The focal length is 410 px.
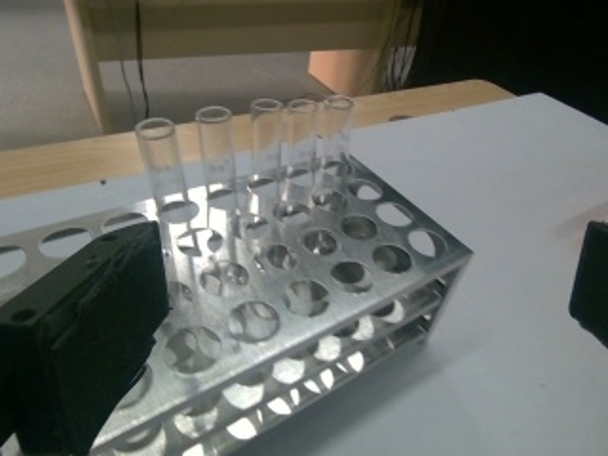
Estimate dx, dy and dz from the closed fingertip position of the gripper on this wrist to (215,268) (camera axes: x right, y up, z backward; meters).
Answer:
(-0.051, -0.015, -0.058)

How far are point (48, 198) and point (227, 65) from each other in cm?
220.0

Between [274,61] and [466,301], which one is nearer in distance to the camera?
[466,301]

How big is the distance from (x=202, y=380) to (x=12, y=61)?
2559 mm

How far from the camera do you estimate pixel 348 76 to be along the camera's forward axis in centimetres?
202.8

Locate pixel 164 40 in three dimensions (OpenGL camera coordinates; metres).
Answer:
(-0.465, 0.625, -1.395)

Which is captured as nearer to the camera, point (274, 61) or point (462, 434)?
point (462, 434)

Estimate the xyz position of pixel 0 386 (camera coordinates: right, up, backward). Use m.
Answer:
(-0.040, -0.021, -0.056)

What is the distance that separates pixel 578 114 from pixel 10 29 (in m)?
2.918

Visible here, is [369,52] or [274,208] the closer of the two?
[274,208]

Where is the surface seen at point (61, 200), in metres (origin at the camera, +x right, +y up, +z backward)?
(-0.173, 0.020, -0.302)

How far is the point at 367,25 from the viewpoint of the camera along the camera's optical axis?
172.4 centimetres

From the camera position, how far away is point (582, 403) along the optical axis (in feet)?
0.725

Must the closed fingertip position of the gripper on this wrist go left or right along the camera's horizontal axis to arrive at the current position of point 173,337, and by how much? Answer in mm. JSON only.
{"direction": "left", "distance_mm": 60}

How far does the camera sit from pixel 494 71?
4.365 feet

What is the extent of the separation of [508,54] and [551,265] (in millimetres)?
1220

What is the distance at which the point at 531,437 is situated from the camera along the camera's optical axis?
204 mm

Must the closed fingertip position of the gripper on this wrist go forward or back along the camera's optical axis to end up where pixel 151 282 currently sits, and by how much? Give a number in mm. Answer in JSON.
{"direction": "back", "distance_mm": 27}

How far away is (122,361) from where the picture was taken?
2.92 inches

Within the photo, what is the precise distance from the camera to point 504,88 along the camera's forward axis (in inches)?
51.66

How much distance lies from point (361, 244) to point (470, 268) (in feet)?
0.468

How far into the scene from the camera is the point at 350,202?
212 mm

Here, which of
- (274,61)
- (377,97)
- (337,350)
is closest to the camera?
(337,350)

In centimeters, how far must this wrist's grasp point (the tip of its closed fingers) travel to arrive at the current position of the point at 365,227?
9.1

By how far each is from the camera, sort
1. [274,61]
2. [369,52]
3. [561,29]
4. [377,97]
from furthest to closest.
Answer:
1. [274,61]
2. [369,52]
3. [561,29]
4. [377,97]

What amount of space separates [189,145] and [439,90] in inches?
15.26

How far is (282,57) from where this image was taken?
97.72 inches
